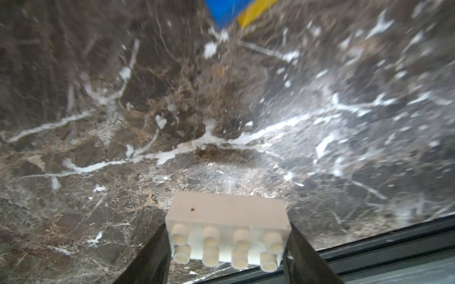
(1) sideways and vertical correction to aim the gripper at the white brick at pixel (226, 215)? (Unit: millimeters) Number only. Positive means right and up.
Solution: (0, 18)
